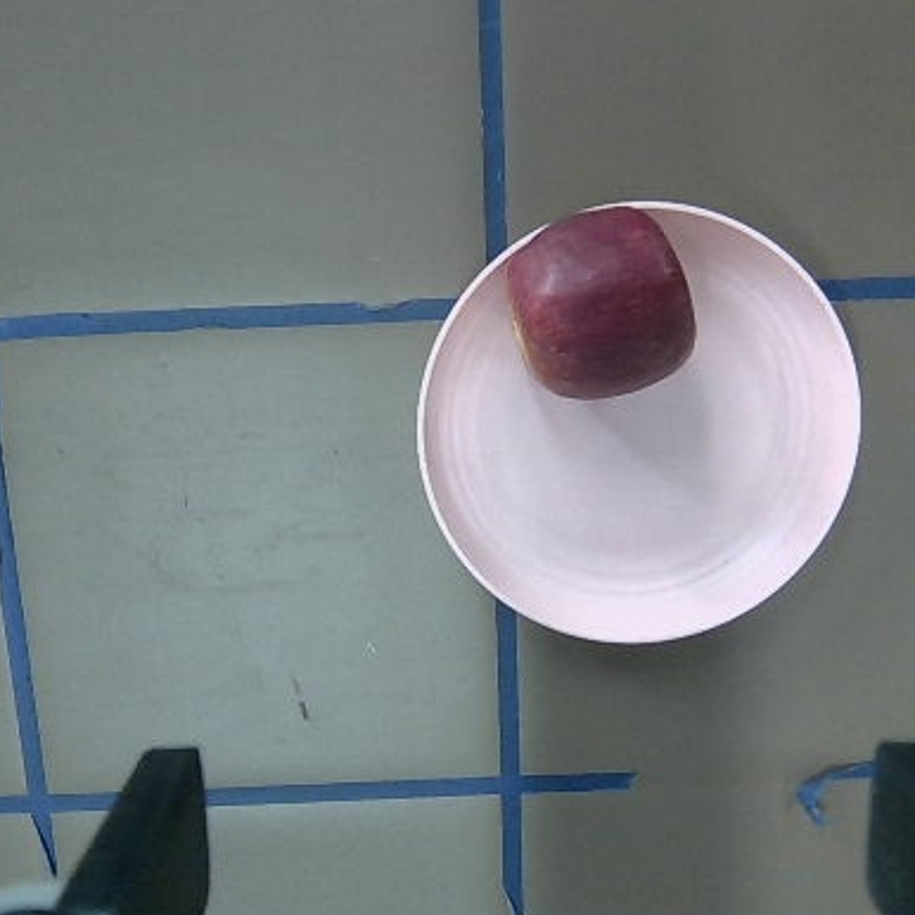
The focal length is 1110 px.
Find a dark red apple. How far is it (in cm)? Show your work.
Pixel: (603, 304)
Edges: (571, 216), (629, 391)
Apparent span = √((629 - 571)² + (391 - 216)²) = 184 px
True span ≈ 7.4 cm
Depth = focal length × true span / apparent span = 1110 × 7.4 / 184 = 44.6 cm
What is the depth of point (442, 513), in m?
0.503
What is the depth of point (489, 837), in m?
0.568
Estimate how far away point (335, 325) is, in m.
0.512
